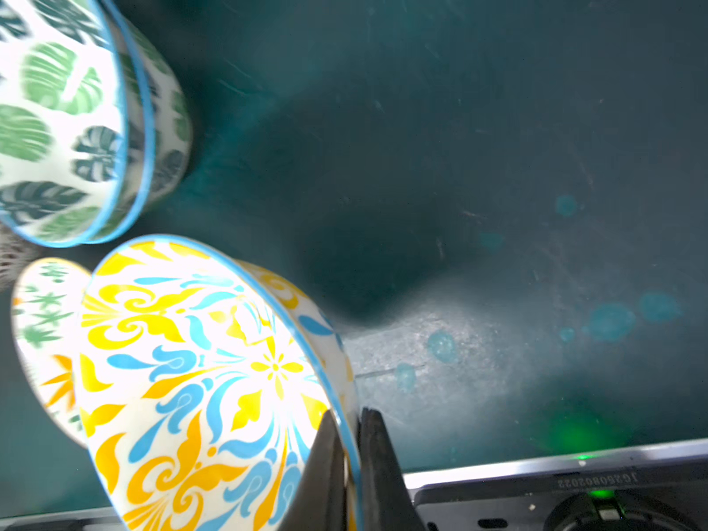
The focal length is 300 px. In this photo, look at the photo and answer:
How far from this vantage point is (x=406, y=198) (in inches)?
6.17

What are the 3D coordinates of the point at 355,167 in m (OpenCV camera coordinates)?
(0.000, -0.049, 0.161)

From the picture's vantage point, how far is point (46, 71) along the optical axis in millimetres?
159

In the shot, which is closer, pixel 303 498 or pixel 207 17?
pixel 303 498

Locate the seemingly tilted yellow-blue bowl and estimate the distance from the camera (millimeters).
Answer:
[196,367], 137 millimeters

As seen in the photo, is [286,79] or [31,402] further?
[31,402]

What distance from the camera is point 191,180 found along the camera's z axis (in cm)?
19.0

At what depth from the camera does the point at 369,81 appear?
150mm

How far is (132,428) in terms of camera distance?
0.123 meters

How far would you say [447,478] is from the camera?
0.182 metres

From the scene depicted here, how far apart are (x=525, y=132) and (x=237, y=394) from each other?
17.5 centimetres

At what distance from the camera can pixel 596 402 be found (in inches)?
6.01

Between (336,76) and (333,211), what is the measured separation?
65mm

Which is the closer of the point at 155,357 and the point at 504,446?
the point at 155,357

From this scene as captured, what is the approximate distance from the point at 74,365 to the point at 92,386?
0.011 m

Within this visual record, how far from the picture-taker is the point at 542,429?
163mm

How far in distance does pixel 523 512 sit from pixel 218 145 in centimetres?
25.6

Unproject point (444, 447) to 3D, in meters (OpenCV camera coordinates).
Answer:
(0.053, 0.100, 0.180)
